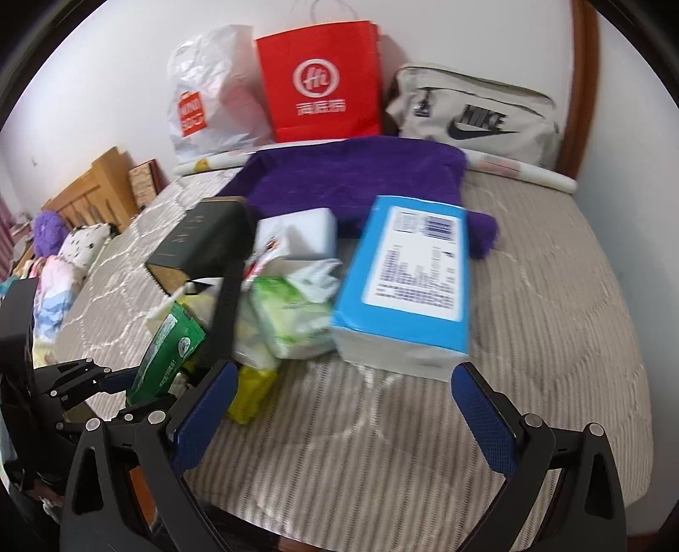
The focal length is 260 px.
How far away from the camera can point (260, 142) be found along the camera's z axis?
0.49 metres

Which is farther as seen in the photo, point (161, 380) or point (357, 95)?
point (357, 95)

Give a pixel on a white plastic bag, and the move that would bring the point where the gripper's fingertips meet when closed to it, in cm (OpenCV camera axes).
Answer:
(212,94), offset (-26.5, -42.6, 23.5)

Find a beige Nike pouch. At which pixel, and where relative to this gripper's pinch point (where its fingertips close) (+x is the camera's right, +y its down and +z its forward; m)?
(475, 111), offset (0.233, -0.354, 0.214)

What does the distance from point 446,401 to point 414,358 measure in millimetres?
53

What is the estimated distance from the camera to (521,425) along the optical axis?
0.06 meters

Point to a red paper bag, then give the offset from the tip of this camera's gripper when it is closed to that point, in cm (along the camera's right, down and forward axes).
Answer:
(323,81), offset (-4.3, -43.1, 25.2)

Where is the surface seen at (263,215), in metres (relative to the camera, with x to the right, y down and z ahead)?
(-0.098, -0.089, 0.295)

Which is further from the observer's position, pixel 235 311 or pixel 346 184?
pixel 346 184

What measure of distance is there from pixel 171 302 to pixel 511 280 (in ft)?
1.11

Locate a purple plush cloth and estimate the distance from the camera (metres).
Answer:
[357, 178], 0.379 metres

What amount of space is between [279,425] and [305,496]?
0.06m

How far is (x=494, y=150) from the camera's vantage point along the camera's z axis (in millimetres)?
371

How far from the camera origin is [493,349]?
0.20 meters

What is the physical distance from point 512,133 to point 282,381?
0.53 m

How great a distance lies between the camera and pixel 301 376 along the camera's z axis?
0.20 m

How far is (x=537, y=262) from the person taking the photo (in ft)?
0.85

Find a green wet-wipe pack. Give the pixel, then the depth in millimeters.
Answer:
[293,314], 197 millimeters

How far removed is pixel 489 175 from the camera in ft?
1.28

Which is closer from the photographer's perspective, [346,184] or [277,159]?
[346,184]

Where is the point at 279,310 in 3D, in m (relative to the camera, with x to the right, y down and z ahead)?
(-0.051, 0.017, 0.197)

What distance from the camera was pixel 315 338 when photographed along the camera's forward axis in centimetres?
18.8
